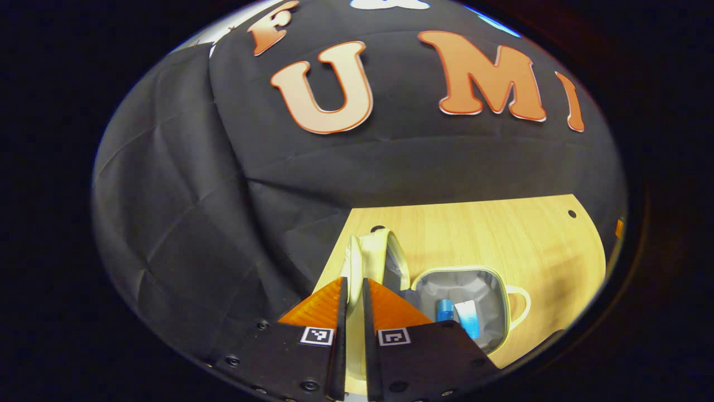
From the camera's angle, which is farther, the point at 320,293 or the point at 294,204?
the point at 294,204

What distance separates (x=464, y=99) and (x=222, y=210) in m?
0.924

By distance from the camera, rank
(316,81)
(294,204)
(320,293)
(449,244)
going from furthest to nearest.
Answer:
(294,204), (449,244), (316,81), (320,293)

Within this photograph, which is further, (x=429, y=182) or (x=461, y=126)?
(x=429, y=182)

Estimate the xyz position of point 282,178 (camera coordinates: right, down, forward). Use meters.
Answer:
(-0.303, -0.117, 0.685)

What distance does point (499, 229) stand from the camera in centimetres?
46.5

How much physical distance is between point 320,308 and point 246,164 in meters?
0.786

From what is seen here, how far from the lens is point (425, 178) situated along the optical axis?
0.567 metres

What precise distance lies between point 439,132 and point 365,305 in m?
0.506

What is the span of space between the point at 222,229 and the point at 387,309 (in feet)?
2.380

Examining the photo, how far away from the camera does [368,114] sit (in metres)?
0.438

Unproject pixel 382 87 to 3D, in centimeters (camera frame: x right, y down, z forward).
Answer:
(7.1, -34.5, 36.9)

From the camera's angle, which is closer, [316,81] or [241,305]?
[316,81]

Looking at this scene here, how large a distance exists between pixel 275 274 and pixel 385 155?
78.8cm

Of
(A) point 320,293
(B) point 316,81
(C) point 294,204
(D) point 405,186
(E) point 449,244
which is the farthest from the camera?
(C) point 294,204

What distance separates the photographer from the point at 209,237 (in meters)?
0.503

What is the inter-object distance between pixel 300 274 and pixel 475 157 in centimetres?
104.9

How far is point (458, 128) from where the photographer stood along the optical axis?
1.316ft

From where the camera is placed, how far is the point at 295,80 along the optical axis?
38.5cm

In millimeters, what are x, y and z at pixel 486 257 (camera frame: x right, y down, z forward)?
(389, 181, 403)

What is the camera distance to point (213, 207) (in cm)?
53.8

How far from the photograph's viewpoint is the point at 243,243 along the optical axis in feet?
2.091

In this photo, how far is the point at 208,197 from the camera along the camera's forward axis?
1.708 feet
